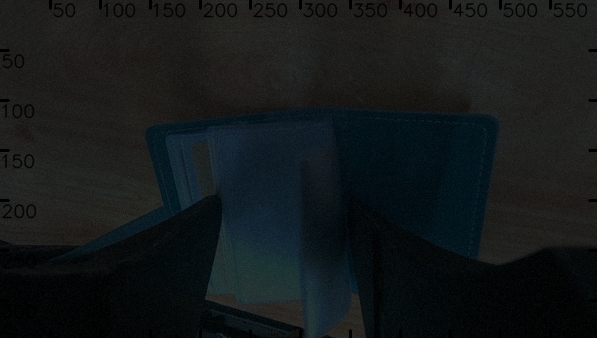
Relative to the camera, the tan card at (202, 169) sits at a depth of 14.2 cm.
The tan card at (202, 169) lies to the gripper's left.
